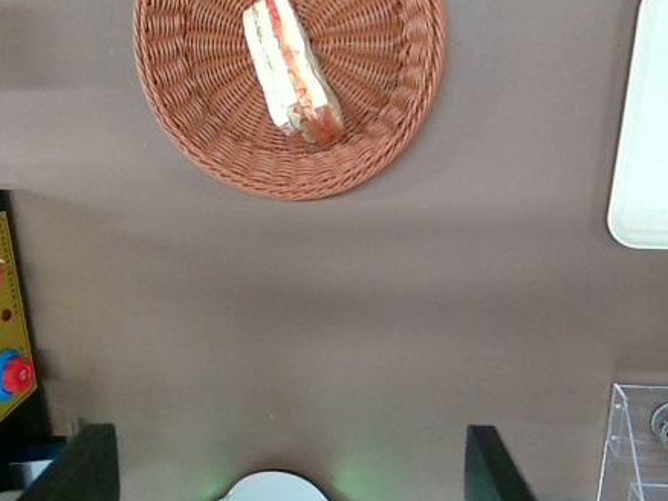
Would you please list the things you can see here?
I can see a woven basket, a wrapped sandwich, a white tray-like item, a clear plastic container, a yellow panel with a red button, dark gripper fingers and a rounded white object.

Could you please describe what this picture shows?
The picture looks down on a grey-brown surface with a wrapped sandwich in a round woven basket, surrounded by several objects that are only partly in view at the edges.

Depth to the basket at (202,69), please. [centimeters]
60.4

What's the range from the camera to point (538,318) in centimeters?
65.2

